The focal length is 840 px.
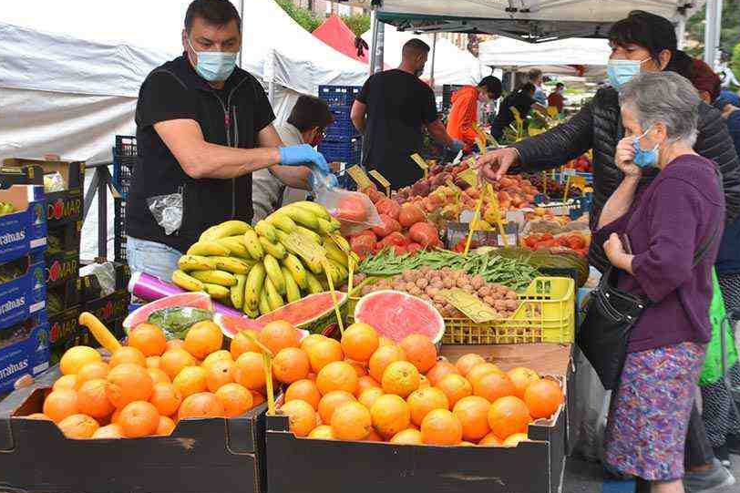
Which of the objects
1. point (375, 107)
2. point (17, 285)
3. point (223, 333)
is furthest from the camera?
point (375, 107)

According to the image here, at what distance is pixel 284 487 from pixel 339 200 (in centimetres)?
177

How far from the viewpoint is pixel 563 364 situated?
9.24 ft

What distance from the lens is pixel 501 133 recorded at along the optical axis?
11512mm

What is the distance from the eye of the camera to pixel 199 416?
227 centimetres

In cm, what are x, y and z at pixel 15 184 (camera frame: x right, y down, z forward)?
(-207, -36, 491)

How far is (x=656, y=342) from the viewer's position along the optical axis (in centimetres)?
308

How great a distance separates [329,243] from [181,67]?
1.08 metres

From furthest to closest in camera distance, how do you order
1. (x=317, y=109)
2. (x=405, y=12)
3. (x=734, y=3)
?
1. (x=734, y=3)
2. (x=405, y=12)
3. (x=317, y=109)

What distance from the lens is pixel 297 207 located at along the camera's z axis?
354cm

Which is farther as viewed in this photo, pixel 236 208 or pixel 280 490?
pixel 236 208

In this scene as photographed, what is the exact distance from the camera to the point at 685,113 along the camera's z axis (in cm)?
301

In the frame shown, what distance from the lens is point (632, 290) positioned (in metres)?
3.16

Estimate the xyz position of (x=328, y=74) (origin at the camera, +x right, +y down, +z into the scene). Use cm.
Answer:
(-61, -253, 1240)

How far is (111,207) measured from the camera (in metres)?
10.4

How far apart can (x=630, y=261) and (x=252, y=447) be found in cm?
153

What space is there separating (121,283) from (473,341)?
12.0 feet

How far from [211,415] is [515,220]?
366 centimetres

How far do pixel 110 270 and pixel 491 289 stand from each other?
3.63 metres

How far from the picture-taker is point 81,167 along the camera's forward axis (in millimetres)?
5470

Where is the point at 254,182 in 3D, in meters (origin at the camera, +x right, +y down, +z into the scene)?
(-0.92, -0.51, 6.75)

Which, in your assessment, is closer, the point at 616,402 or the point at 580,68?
the point at 616,402

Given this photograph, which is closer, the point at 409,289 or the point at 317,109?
the point at 409,289
